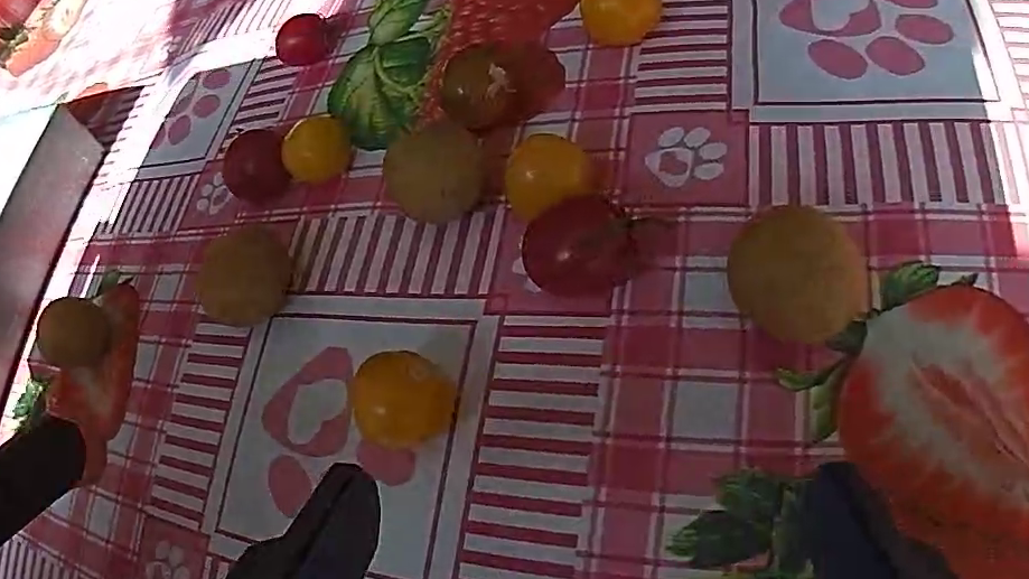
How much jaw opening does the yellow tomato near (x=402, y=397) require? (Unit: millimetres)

Best guess: 23 mm.

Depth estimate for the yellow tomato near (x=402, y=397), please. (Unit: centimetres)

About 13.5 cm.

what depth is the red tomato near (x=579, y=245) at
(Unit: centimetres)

Maybe 13.8 cm.

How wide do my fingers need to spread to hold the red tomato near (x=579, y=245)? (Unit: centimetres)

Just about 2.4 cm.

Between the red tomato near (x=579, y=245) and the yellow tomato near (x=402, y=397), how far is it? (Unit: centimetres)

About 4.7 cm.

